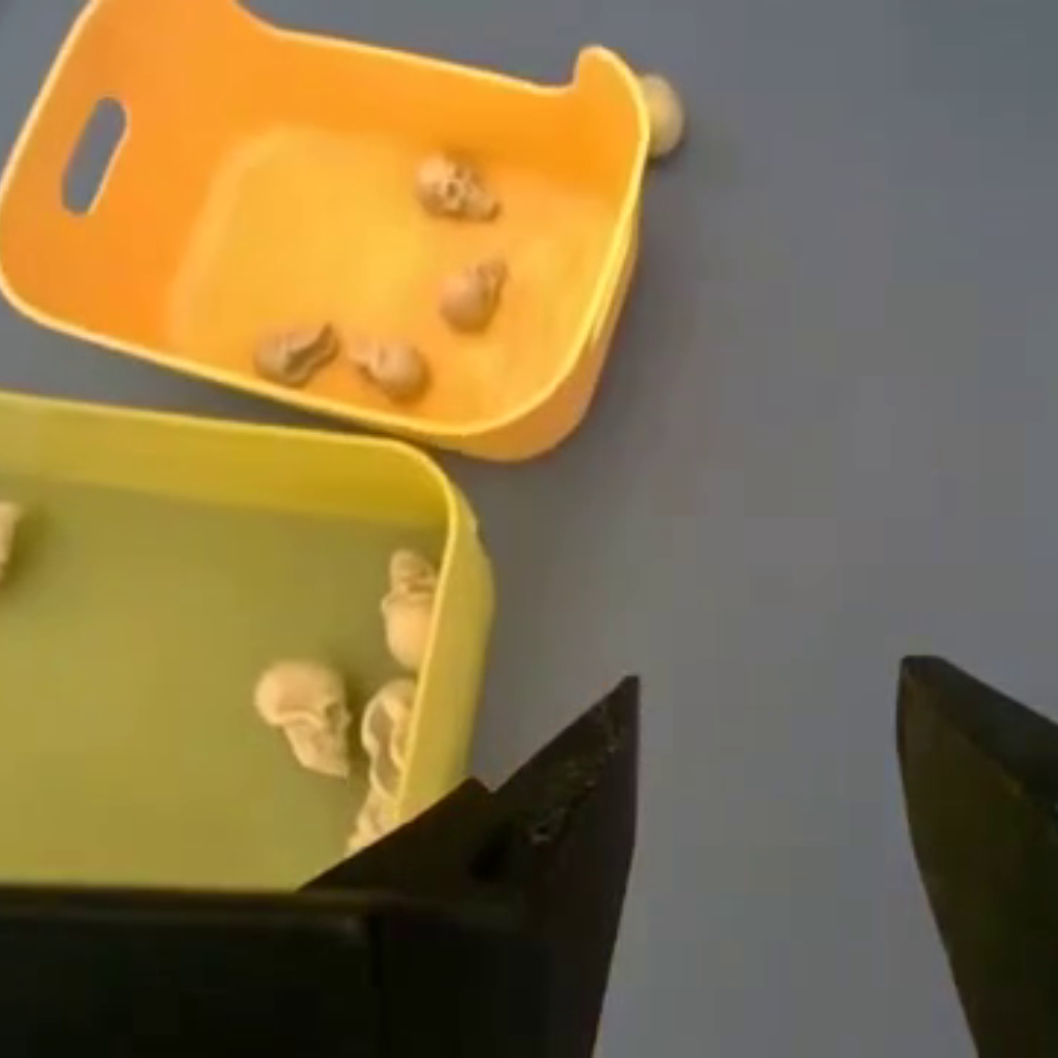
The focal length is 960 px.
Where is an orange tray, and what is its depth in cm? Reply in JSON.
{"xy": [254, 233], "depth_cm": 29.2}
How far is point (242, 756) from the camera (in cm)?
26.2
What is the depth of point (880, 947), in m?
0.243
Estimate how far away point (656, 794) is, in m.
0.254
